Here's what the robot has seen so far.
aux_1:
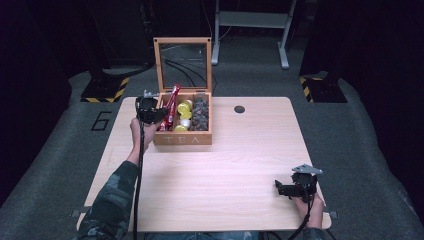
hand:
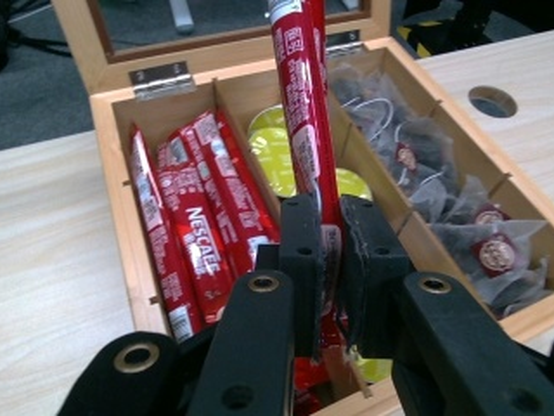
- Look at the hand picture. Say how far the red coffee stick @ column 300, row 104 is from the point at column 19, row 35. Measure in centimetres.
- 174.4 centimetres.
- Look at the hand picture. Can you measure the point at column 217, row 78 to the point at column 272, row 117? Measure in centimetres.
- 4.6 centimetres.
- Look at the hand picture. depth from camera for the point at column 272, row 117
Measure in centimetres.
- 26.8 centimetres.
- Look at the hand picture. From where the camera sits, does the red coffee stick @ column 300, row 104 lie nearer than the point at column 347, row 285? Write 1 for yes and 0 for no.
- 0
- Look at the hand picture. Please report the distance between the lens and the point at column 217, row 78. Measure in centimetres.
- 25.7 centimetres.
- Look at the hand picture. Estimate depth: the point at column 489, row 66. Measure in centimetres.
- 39.9 centimetres.
